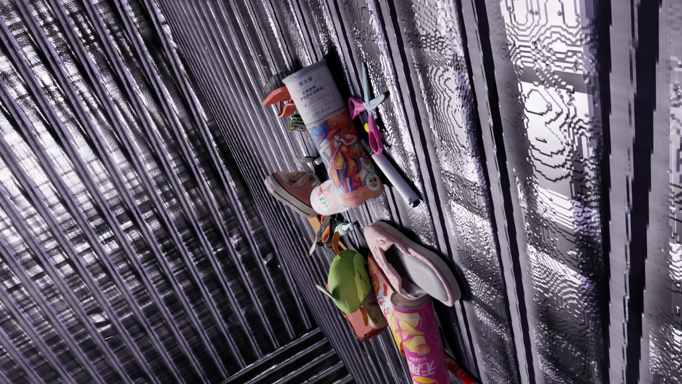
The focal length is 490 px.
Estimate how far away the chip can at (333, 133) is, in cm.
73.3
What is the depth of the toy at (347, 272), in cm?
108.0
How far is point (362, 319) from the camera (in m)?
1.157
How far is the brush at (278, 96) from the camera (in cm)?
91.5
